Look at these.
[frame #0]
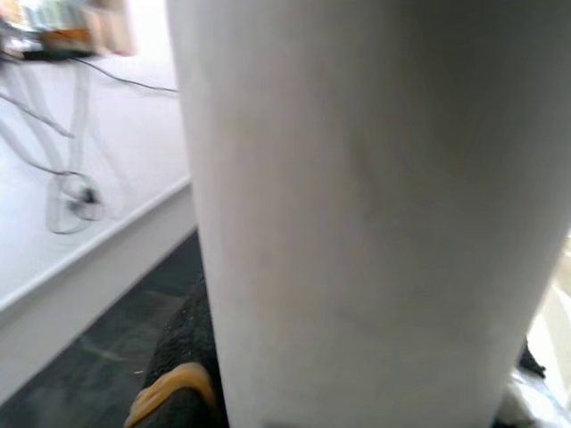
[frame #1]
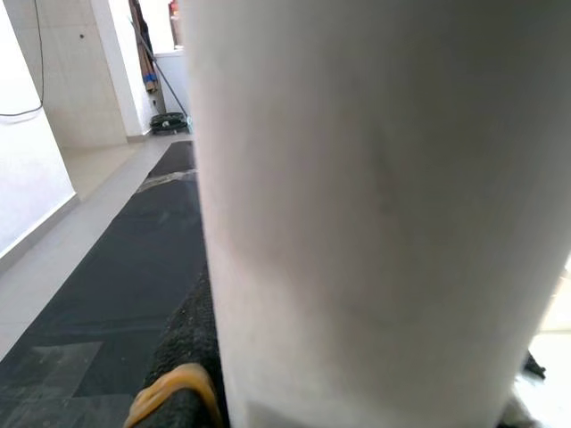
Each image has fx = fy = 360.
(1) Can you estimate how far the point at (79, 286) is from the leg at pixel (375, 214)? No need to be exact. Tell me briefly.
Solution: Roughly 36 centimeters.
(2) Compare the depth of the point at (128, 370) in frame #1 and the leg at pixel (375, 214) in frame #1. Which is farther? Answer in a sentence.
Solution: The point at (128, 370) in frame #1 is deeper.
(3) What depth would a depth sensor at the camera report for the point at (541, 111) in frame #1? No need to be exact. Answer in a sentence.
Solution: It's about 4 centimeters away.
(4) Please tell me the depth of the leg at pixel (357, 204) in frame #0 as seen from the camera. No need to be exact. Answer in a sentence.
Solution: That's 5 centimeters.
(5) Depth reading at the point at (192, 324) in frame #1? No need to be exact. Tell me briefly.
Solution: Roughly 7 centimeters.
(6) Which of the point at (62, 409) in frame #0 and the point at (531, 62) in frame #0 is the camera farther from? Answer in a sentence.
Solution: The point at (62, 409) in frame #0 is deeper.
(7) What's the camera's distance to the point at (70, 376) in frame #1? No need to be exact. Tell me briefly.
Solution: Around 25 centimeters.
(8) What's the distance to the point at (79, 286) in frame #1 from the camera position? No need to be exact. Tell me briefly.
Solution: Depth: 34 centimeters.
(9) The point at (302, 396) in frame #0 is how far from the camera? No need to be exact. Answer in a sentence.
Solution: It's 6 centimeters away.
